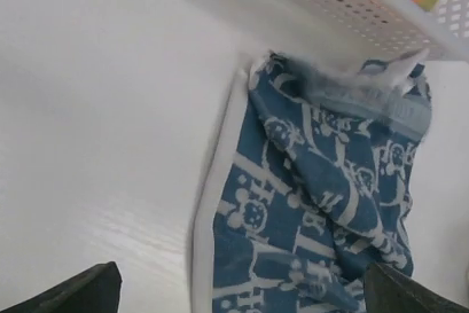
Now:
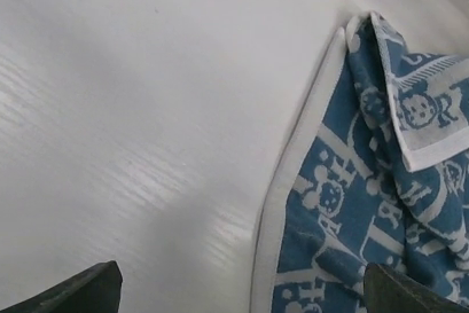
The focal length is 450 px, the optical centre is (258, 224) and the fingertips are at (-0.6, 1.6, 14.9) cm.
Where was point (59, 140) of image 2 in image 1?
out of view
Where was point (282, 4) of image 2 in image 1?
[183, 56]
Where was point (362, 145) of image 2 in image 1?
[277, 165]
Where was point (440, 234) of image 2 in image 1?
[360, 233]
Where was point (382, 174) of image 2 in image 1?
[300, 189]
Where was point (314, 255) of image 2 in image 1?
[249, 267]
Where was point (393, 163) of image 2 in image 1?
[304, 178]
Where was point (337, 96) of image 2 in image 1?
[246, 128]
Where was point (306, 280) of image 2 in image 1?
[244, 290]
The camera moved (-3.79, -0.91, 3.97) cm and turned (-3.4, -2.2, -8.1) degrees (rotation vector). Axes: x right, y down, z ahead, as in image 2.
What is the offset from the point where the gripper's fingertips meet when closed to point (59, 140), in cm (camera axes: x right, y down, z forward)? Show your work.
Match in image 1: out of view, so can't triangulate
Depth by eye ≈ 21.7 cm
Right of the camera = (x − centre x) × depth / focal length = (59 − 258) × 21.7 / 450 = -9.6 cm
Down from the camera = (y − centre y) × depth / focal length = (140 − 224) × 21.7 / 450 = -4.1 cm
Offset = (right, down, depth) − fingertips = (-9.6, -4.1, 21.7) − (-0.6, 1.6, 14.9) = (-9.0, -5.7, 6.8) cm
Would the fingertips close on that exact spot? no
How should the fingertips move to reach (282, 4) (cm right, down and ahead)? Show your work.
Match in image 1: (183, 56)
Lens distortion: small
With the camera's turn undone = (183, 56) rotated by (3.4, 2.2, 8.1) degrees = (226, 18)
Shift in x = 226 − 282 = -56 px
Pixels from centre = 226 − 258 = -32 px
Depth = (focal length × move right − pixels from centre × move ahead) / shift = (450 × (-3.79) − (-32) × 3.97) / (-56) = (-1705.5 − (-127.04)) / (-56) = -1578.46 / (-56) = 28.2 cm
Right of the camera = (x − centre x) × depth / focal length = (282 − 258) × 28.2 / 450 = 1.5 cm
Down from the camera = (y − centre y) × depth / focal length = (4 − 224) × 28.2 / 450 = -13.8 cm
Offset = (right, down, depth) − fingertips = (1.5, -13.8, 28.2) − (-0.6, 1.6, 14.9) = (2.1, -15.4, 13.3) cm
Would the fingertips close on that exact spot? no
